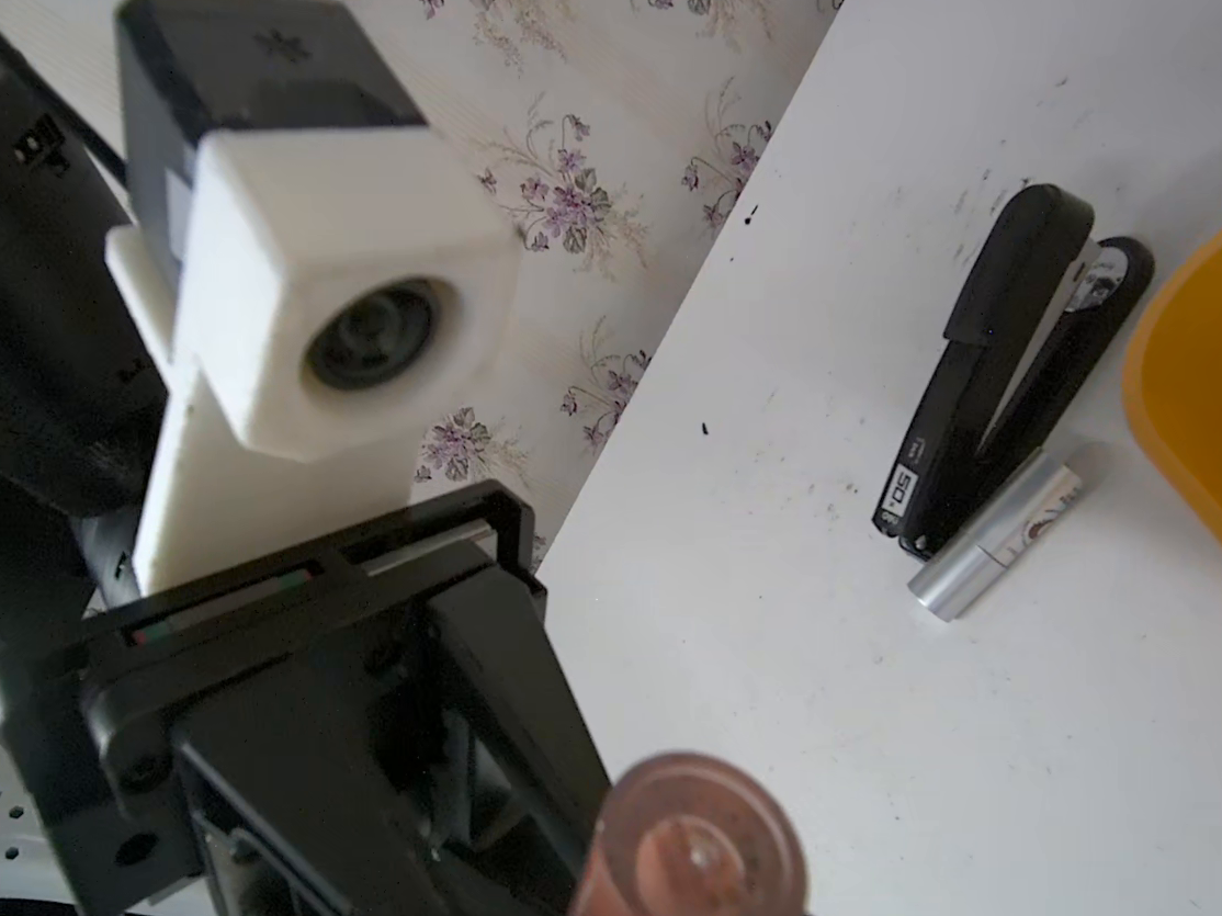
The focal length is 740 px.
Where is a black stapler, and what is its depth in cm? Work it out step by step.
Pixel: (1054, 286)
Edges: (948, 344), (1058, 418)
Apparent span = √((1058 - 948)² + (418 - 344)²) = 133 px
Real span ≈ 5.8 cm
Distance = focal length · real span / apparent span = 740 · 5.8 / 133 = 32.3 cm
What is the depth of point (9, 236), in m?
0.140
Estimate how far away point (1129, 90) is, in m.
0.351
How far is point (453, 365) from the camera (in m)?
0.101
